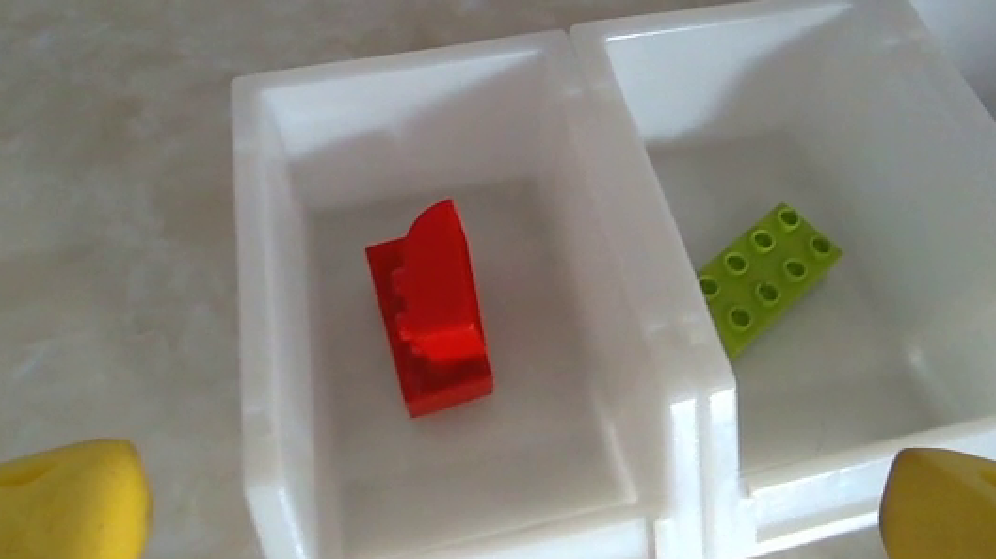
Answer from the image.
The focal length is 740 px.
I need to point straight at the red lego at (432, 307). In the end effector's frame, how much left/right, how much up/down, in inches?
left by 1.0 in, then down by 2.3 in

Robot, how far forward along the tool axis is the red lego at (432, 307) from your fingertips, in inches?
about 5.1 in

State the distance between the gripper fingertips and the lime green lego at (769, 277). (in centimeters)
about 20.8 cm

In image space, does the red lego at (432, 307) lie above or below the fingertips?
above

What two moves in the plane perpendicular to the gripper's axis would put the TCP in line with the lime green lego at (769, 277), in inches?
right by 3.8 in, then down by 2.8 in

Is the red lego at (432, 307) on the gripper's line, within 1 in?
nope

